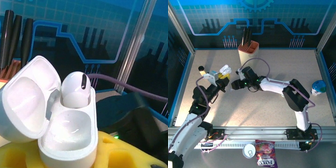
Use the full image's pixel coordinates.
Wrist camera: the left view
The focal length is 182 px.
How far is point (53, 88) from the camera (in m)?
0.095
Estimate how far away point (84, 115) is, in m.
0.077
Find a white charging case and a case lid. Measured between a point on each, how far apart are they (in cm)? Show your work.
White charging case: pixel (68, 138), depth ≈ 6.7 cm
Case lid: pixel (25, 103), depth ≈ 6.6 cm
Offset across the image ≈ 2.1 cm
Depth offset = 6.7 - 6.6 = 0.1 cm
Total distance = sqrt(offset across the image^2 + depth offset^2) = sqrt(2.1^2 + 0.1^2) = 2.1 cm
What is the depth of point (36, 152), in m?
0.066
